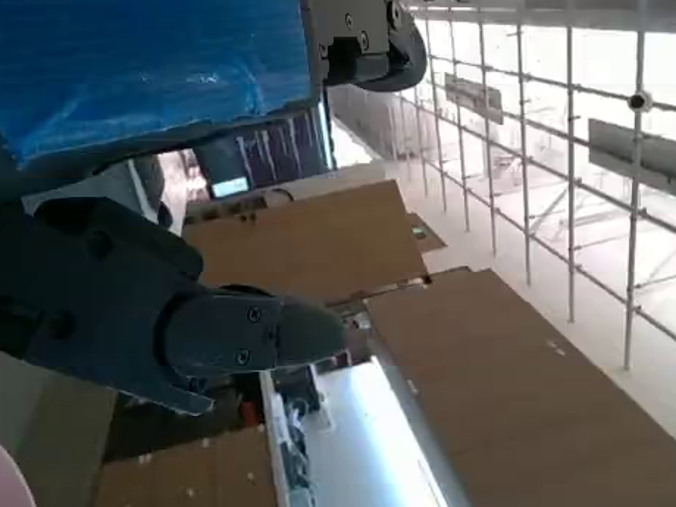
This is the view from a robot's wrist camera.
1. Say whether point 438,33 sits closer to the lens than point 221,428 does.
Nope
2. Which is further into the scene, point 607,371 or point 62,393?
Point 607,371
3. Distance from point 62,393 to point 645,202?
9.1 ft
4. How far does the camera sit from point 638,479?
6.7 ft
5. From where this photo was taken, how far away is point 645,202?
9.5 ft
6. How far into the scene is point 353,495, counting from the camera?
7.6 ft
